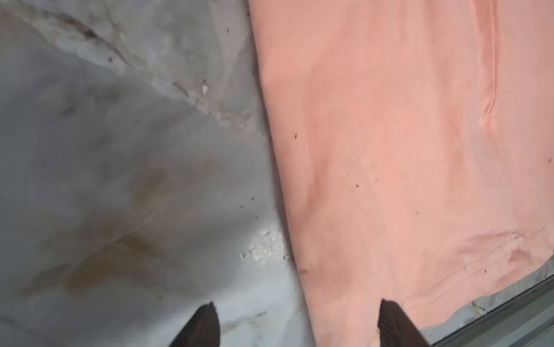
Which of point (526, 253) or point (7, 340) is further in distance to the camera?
point (526, 253)

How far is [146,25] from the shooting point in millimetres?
115

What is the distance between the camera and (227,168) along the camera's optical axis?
0.133 metres

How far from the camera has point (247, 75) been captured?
0.131 m

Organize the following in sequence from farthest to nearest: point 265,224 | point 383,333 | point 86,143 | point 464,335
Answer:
point 464,335
point 265,224
point 86,143
point 383,333

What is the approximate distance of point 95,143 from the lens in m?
0.115

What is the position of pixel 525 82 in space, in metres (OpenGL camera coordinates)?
(0.164, 0.056, -0.186)

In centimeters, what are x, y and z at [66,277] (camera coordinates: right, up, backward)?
(-7.4, -3.3, -11.8)

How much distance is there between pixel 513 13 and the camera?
0.579 feet

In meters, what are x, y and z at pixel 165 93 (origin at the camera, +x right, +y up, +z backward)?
(-0.043, 0.029, -0.120)

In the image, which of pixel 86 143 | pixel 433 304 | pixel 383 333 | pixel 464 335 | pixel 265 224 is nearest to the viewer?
pixel 383 333

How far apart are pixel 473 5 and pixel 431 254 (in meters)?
0.137

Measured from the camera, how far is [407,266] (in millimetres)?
169

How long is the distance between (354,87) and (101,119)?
0.107 m

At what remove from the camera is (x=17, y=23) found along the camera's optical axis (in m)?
0.102

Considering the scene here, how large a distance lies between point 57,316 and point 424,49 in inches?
7.67

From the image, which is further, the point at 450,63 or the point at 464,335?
the point at 464,335

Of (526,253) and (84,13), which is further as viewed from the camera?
(526,253)

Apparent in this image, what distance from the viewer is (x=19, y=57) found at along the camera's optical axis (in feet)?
0.341

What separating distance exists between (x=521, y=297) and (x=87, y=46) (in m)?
0.309

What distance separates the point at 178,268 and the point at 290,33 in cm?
10.3

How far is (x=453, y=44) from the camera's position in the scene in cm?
16.0

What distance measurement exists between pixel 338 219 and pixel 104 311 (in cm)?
9.8
